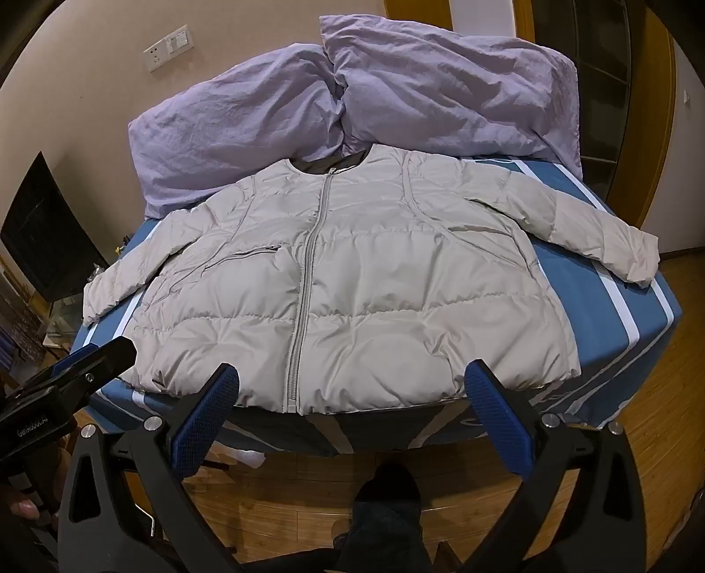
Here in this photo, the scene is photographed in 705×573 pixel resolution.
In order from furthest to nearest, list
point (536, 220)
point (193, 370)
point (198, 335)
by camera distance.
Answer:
point (536, 220) > point (198, 335) > point (193, 370)

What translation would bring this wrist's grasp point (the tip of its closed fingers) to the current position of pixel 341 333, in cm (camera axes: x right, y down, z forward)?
(-1.1, 1.0, 14.4)

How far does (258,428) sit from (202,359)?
3.92 inches

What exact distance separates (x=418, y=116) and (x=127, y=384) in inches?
27.95

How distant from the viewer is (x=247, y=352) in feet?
0.86

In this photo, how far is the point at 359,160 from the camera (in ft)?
1.78

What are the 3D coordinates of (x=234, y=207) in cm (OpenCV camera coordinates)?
(-23.5, -16.0, 49.6)

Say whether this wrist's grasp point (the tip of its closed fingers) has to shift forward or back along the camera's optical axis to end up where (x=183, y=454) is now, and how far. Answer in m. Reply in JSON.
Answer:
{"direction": "back", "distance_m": 0.070}

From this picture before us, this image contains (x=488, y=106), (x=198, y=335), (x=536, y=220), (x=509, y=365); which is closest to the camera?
(x=509, y=365)

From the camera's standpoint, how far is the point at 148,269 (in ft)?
1.44

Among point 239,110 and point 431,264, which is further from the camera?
point 239,110

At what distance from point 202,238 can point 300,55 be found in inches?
17.96

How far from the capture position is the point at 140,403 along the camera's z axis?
0.27 metres

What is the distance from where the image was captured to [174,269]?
1.335 feet

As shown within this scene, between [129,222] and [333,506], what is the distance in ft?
4.25

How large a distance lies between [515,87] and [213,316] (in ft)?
2.42

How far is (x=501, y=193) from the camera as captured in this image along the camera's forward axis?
0.37 metres

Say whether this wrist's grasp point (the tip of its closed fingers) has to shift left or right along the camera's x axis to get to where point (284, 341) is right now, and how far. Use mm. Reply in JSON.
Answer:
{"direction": "left", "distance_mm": 69}

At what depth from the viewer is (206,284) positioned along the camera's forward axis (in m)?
0.35

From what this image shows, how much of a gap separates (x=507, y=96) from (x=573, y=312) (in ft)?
1.60

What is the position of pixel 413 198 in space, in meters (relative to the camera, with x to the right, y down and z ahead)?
(0.095, -0.138, 0.400)

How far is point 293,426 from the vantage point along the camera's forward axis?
0.837 feet

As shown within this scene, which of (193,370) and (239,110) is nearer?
(193,370)

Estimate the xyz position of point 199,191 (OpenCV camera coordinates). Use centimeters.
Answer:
(-38.2, -24.1, 58.0)

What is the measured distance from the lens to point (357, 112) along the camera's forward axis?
508 mm

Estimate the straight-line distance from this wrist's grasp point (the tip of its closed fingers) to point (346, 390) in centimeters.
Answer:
11.0
